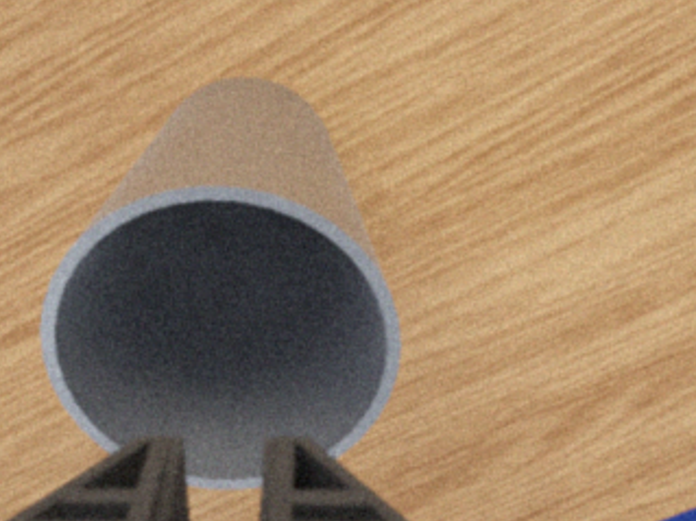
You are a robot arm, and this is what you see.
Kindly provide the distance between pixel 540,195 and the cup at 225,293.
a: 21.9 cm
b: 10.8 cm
b
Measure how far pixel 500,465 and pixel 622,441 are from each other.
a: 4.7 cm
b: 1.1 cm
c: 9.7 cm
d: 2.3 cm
a
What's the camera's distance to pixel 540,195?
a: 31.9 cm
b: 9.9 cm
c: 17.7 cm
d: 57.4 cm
a
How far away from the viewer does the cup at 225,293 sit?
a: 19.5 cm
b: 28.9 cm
b
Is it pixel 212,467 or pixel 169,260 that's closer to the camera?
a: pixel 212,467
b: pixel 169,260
a
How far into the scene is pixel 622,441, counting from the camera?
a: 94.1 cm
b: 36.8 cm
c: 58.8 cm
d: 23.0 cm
b
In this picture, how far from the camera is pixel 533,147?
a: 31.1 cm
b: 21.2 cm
a
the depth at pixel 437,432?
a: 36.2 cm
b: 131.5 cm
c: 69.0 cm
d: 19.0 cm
a
